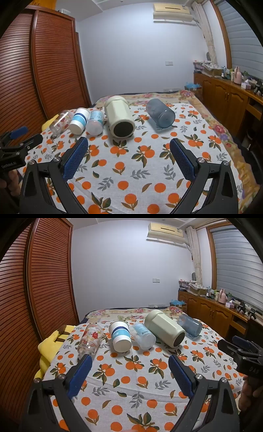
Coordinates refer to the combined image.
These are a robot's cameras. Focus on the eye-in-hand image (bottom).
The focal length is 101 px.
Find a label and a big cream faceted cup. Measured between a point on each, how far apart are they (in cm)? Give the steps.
Label: pixel (141, 329), depth ≈ 30.9 cm
Big cream faceted cup: pixel (164, 327), depth ≈ 29.6 cm
Gap in the image plane ≈ 7.1 cm
Depth gap = 30.9 − 29.6 = 1.3 cm
Total distance = √(gap in the image plane² + depth gap²) = √(7.1² + 1.3²) = 7.2 cm
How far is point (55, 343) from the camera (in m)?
0.443
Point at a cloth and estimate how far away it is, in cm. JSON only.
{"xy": [131, 382], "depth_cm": 20.0}
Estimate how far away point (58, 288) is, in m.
0.759
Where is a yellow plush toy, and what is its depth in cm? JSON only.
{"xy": [49, 343], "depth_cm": 41.1}
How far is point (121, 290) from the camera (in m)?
2.084
